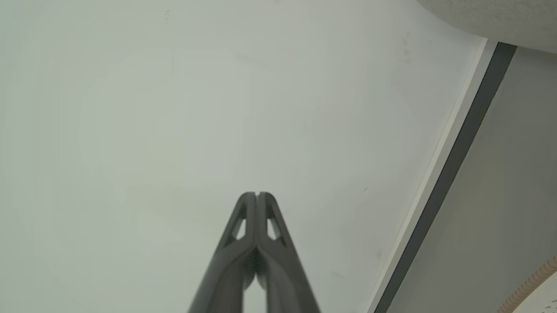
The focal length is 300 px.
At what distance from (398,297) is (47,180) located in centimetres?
92.0

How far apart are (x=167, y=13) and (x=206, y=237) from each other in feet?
1.511

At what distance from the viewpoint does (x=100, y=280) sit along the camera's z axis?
0.701 m

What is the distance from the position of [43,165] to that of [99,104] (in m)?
0.185

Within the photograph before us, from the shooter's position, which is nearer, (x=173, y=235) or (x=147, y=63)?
(x=147, y=63)

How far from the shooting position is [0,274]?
646 millimetres

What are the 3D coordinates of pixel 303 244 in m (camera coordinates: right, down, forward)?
(0.059, 0.215, 0.714)

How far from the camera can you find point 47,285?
0.682 meters

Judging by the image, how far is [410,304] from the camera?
77.0cm

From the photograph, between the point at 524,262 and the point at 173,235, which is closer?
the point at 524,262

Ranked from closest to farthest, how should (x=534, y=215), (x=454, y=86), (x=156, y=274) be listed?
(x=534, y=215) → (x=454, y=86) → (x=156, y=274)

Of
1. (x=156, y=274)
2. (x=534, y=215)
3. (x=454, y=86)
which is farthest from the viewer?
(x=156, y=274)

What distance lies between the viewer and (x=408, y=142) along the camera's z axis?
622 mm

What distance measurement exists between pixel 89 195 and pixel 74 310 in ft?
1.366

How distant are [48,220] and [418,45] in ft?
2.695

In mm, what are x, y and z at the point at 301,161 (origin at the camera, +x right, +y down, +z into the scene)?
(44, 11, 612)

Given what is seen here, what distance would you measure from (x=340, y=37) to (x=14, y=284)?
3.115ft

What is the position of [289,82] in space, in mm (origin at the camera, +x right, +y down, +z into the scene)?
(17, -132, 536)

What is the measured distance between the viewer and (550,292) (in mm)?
340

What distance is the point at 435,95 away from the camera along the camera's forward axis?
1.910 feet

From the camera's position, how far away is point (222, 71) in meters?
0.513

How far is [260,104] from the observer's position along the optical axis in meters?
0.547

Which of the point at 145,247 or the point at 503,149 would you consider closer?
the point at 503,149
